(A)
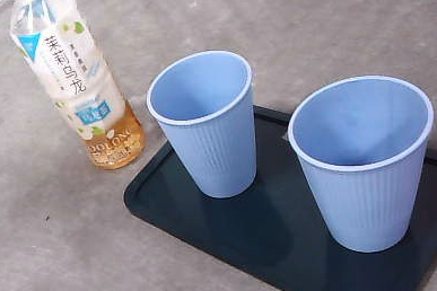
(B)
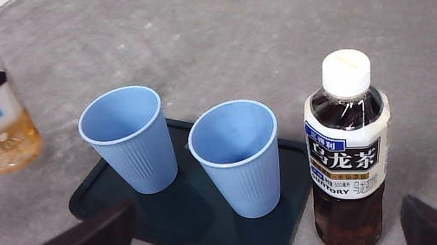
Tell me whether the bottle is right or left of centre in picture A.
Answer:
Left
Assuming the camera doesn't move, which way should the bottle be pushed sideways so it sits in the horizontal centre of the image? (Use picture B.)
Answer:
Left
